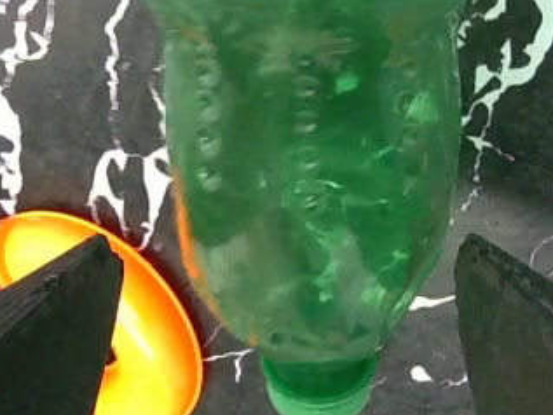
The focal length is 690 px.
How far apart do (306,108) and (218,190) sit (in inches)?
0.90

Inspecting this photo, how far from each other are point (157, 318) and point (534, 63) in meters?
0.135

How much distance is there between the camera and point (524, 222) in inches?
6.58

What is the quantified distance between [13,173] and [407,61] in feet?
0.544

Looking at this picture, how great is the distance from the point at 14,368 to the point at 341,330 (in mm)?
63

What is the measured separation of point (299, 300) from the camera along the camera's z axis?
130 mm

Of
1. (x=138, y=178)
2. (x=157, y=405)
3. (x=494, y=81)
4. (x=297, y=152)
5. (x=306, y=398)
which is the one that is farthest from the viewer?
(x=157, y=405)

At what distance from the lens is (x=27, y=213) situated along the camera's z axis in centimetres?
23.1

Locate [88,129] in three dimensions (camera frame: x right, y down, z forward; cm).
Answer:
(-5.8, -2.4, 21.0)

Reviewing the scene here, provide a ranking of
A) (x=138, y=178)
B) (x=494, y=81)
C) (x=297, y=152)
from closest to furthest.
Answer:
(x=297, y=152) → (x=494, y=81) → (x=138, y=178)

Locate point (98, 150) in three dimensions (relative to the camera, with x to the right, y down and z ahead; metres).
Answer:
(-0.055, -0.018, 0.212)

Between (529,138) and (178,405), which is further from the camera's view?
(178,405)

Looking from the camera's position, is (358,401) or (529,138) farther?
(358,401)

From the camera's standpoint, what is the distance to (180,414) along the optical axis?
0.782ft

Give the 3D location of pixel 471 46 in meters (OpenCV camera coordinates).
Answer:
(0.044, -0.037, 0.152)

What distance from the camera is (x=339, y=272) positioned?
126mm

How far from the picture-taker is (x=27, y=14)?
199 mm

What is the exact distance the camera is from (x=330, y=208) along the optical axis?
0.117 meters

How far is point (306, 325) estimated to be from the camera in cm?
13.4

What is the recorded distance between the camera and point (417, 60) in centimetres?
11.1

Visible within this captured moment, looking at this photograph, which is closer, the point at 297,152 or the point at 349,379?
the point at 297,152

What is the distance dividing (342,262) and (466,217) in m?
0.060

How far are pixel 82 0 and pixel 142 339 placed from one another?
0.105 m
